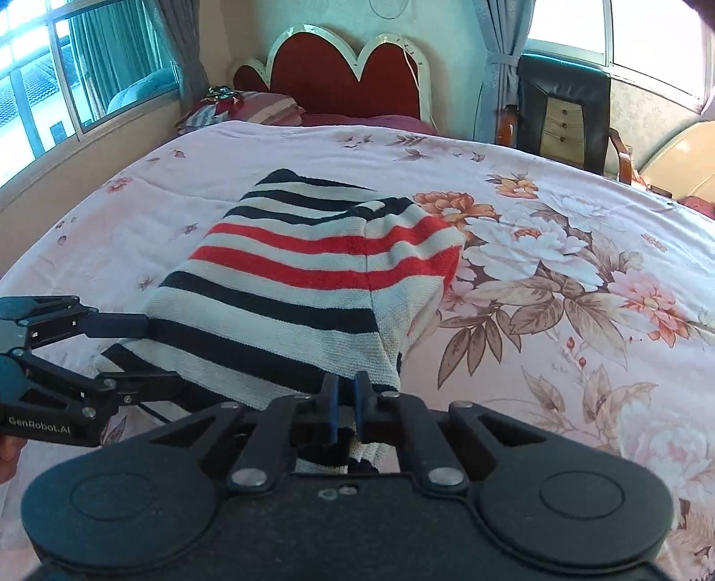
Along the camera's viewing axis, the point at (567, 94) is 1.019 m out.
The camera depth at the striped knit sweater at (286, 286) is 0.224 m.
The image puts the point at (386, 55) at a depth of 1.372 m.
Between the point at (518, 327) and the point at (440, 64), the one more in the foreground is the point at (518, 327).
The camera depth at the point at (473, 104) is 1.411 m.
Relative to the camera, the point at (101, 150) sits at a depth of 1.395 m.
Looking through the camera, the point at (461, 217) is about 0.340 m away.
